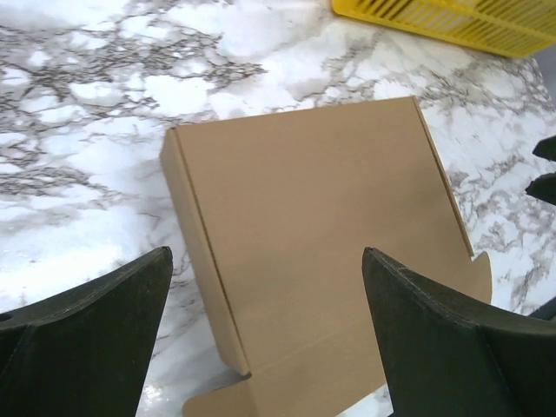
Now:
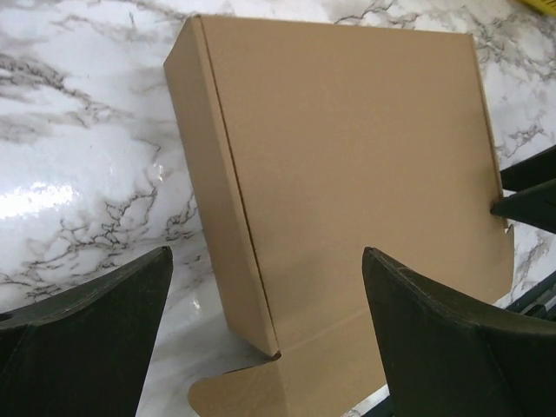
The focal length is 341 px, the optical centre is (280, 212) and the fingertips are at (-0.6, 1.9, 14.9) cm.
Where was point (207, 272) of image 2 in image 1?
[200, 312]
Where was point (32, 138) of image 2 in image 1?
[67, 221]
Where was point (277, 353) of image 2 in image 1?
[248, 373]
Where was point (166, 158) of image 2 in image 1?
[164, 225]
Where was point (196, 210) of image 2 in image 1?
[189, 263]
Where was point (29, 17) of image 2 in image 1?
[65, 139]
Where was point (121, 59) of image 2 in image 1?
[128, 157]
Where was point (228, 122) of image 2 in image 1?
[199, 198]
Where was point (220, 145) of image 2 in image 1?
[193, 216]
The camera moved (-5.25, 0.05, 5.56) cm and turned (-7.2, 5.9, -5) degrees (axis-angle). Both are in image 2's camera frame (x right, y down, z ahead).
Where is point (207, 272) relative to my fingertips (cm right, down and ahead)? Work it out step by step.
Same point in image 1: (200, 312)
Lens distortion: small
With the camera's turn undone = (200, 312) rotated by (7.2, -5.9, 5) degrees = (158, 260)
Shift in x = 158 − 207 = -49 px
Pixels from centre = 158 − 280 = -122 px
Depth = (focal length × move right − pixels from centre × move ahead) / shift = (341 × (-5.25) − (-122) × 5.56) / (-49) = (-1790.25 − (-678.32)) / (-49) = -1111.93 / (-49) = 22.7 cm
Right of the camera = (x − centre x) × depth / focal length = (207 − 280) × 22.7 / 341 = -4.9 cm
Down from the camera = (y − centre y) × depth / focal length = (272 − 212) × 22.7 / 341 = 4.0 cm
Offset = (right, down, depth) − fingertips = (-4.9, 4.0, 22.7) − (-0.6, 1.9, 14.9) = (-4.3, 2.1, 7.8) cm
Would closing now pinch that exact spot? no
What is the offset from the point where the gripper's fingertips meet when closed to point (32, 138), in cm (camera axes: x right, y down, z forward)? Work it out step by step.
Same point in image 1: (67, 221)
Lens distortion: small
With the camera's turn undone = (67, 221) rotated by (7.2, -5.9, 5) degrees = (15, 155)
Shift in x = 15 − 32 = -17 px
Pixels from centre = 15 − 280 = -265 px
Depth = (focal length × move right − pixels from centre × move ahead) / shift = (341 × (-5.25) − (-265) × 5.56) / (-17) = (-1790.25 − (-1473.4)) / (-17) = -316.85 / (-17) = 18.6 cm
Right of the camera = (x − centre x) × depth / focal length = (32 − 280) × 18.6 / 341 = -13.5 cm
Down from the camera = (y − centre y) × depth / focal length = (138 − 212) × 18.6 / 341 = -4.0 cm
Offset = (right, down, depth) − fingertips = (-13.5, -4.0, 18.6) − (-0.6, 1.9, 14.9) = (-12.9, -5.9, 3.7) cm
Would closing now pinch that exact spot? no
